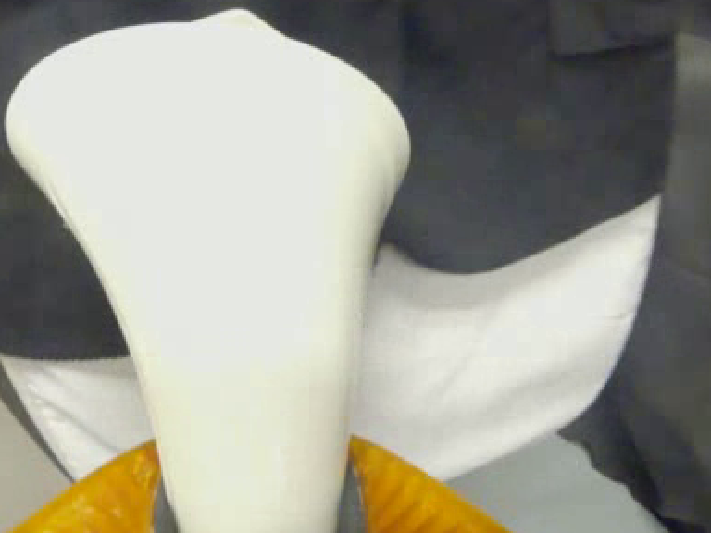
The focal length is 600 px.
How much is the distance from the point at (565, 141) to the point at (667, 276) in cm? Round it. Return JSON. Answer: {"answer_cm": 75}
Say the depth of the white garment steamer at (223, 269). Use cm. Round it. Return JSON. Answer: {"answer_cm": 12}
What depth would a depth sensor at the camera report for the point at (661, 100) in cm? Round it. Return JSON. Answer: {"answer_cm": 26}
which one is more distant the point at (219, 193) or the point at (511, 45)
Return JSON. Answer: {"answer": "point at (511, 45)"}
